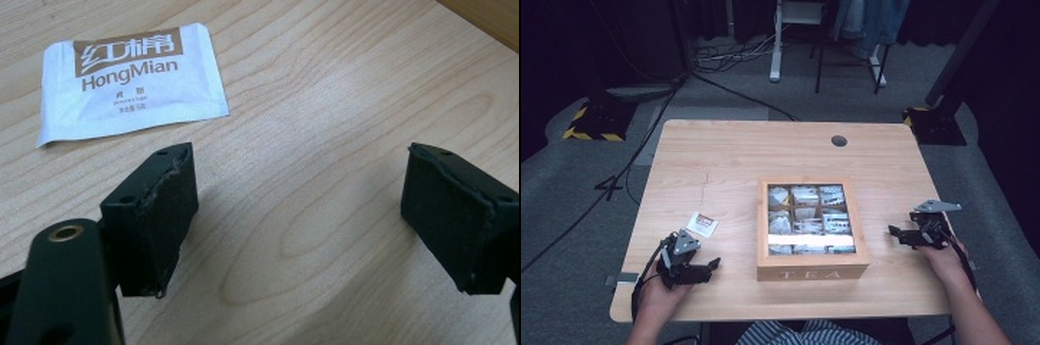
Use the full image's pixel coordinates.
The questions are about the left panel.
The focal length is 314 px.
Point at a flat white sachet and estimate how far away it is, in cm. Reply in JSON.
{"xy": [128, 78], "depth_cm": 11.9}
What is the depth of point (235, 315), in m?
0.088
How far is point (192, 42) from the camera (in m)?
0.129
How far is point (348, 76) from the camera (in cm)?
12.6
